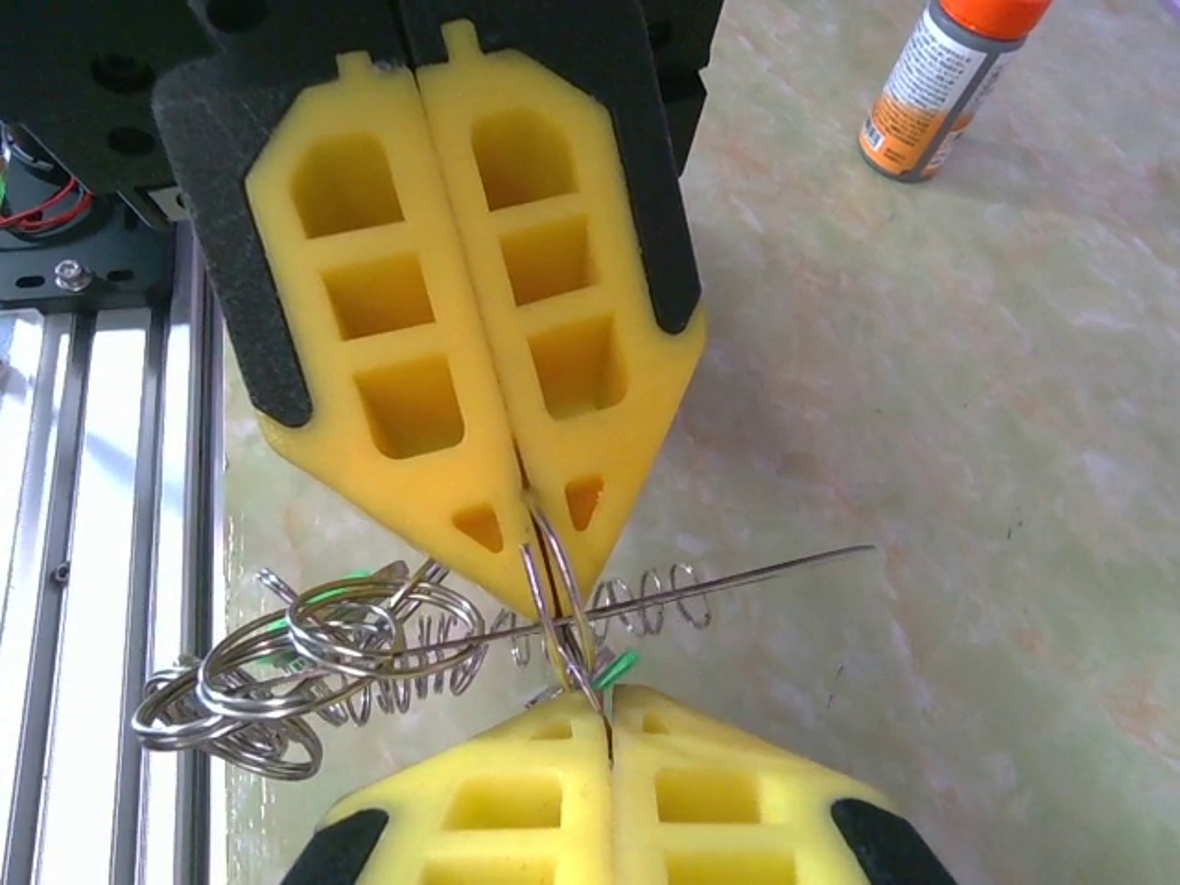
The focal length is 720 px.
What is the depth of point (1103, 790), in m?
0.28
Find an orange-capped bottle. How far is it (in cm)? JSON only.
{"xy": [965, 41], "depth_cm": 35.2}
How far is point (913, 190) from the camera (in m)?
0.42
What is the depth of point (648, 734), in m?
0.08
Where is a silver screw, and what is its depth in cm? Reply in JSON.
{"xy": [70, 275], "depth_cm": 30.3}
